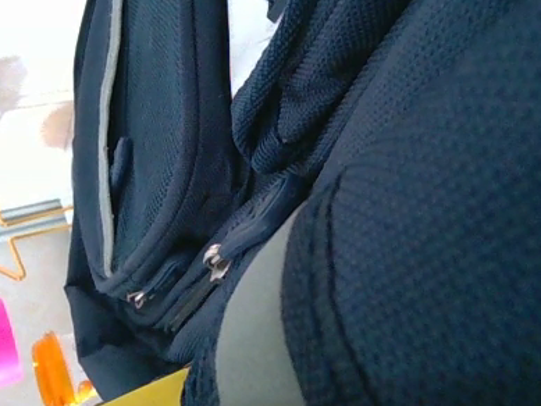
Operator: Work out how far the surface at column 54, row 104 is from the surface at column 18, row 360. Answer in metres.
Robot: 0.312 metres.
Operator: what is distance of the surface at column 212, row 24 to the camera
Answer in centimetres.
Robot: 25.3 centimetres.
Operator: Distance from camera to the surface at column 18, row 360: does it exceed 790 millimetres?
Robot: Nope.
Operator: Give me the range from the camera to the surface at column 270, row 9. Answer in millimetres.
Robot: 218 millimetres.
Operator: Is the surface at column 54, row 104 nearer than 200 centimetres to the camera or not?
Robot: Yep.
